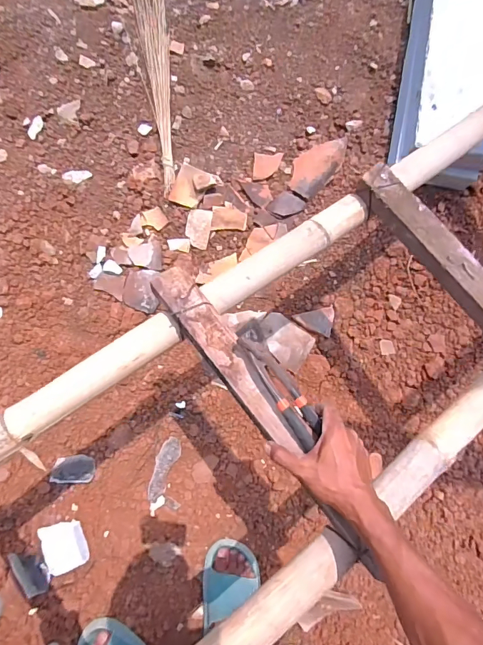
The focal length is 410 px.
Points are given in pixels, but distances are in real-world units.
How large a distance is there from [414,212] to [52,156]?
85.5 cm

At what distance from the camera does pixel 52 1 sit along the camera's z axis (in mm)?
1032

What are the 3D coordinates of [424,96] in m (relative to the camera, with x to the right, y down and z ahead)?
(0.405, -0.498, 0.915)

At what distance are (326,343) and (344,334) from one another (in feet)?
0.189

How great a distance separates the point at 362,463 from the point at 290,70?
1.001m

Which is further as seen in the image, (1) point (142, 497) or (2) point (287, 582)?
(1) point (142, 497)

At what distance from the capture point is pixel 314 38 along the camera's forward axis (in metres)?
1.071

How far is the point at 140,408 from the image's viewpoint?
0.967 metres

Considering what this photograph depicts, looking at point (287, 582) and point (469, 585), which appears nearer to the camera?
point (287, 582)

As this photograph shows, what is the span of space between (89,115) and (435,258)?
0.890m

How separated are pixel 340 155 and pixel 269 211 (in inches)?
9.09

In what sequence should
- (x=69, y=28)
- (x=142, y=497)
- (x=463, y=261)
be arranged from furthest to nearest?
(x=69, y=28)
(x=142, y=497)
(x=463, y=261)

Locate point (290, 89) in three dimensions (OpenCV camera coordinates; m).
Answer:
(0.127, -0.597, 1.067)

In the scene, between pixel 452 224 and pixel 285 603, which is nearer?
pixel 285 603

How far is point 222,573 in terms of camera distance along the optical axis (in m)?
0.903

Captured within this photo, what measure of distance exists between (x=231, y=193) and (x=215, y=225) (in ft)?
0.307

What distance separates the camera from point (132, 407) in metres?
0.967

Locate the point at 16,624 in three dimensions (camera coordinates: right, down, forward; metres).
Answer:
(-0.500, 0.672, 0.904)

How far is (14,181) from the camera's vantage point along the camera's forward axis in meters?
1.000

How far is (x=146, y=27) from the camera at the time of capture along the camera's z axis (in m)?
1.041

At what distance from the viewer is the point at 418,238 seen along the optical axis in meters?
0.639

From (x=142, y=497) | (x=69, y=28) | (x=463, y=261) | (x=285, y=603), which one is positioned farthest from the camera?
(x=69, y=28)

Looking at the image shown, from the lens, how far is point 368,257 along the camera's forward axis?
1.041 meters
